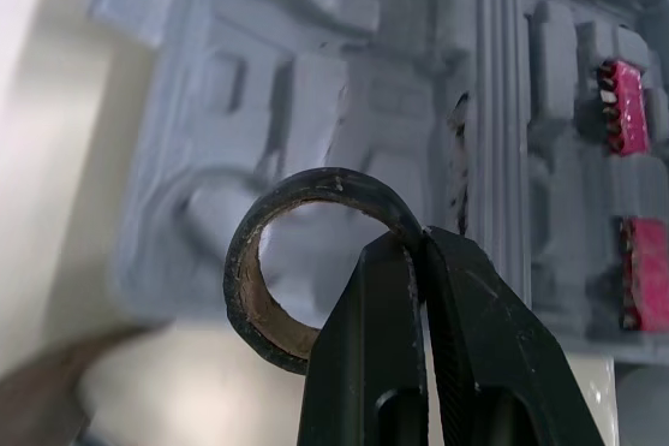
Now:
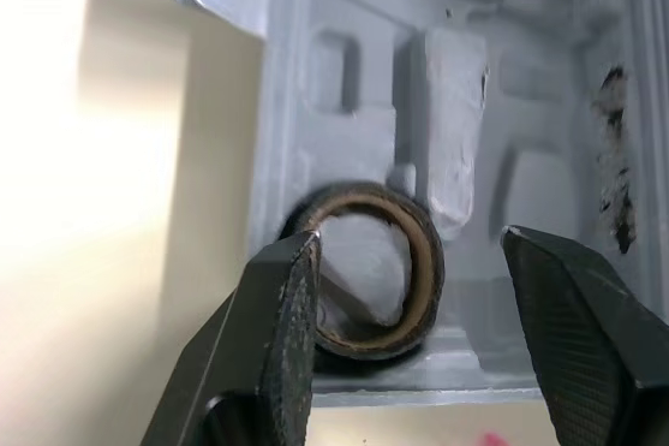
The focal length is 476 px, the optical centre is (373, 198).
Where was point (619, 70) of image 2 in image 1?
[466, 94]
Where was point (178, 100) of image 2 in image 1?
[97, 95]
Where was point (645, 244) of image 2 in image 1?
[474, 230]
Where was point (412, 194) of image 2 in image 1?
[278, 176]
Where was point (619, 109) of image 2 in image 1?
[462, 125]
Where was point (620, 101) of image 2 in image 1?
[463, 118]
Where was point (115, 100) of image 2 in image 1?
[46, 93]
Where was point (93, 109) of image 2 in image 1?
[27, 99]
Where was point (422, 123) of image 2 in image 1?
[291, 123]
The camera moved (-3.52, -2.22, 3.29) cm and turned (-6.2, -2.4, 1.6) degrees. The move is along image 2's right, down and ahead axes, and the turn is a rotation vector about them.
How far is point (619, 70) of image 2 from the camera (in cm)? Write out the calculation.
Same point in image 1: (466, 94)
Lens distortion: small
Without the rotation = (466, 94) rotated by (6.2, 2.4, -1.6) degrees = (486, 34)
Disparity in x = 486 - 619 = -133 px
Pixels from centre = 486 - 373 = 113 px
Depth = (focal length × move right - pixels from centre × move ahead) / disparity = (476 × (-3.52) - 113 × 3.29) / (-133) = (-1675.52 - 371.77) / (-133) = -2047.29 / (-133) = 15.4 cm
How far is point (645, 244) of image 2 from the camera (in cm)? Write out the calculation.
Same point in image 1: (474, 230)
Lens distortion: small
Without the rotation = (474, 230) rotated by (6.2, 2.4, -1.6) degrees = (495, 175)
Disparity in x = 495 - 645 = -150 px
Pixels from centre = 495 - 373 = 122 px
Depth = (focal length × move right - pixels from centre × move ahead) / disparity = (476 × (-3.52) - 122 × 3.29) / (-150) = (-1675.52 - 401.38) / (-150) = -2076.9 / (-150) = 13.8 cm
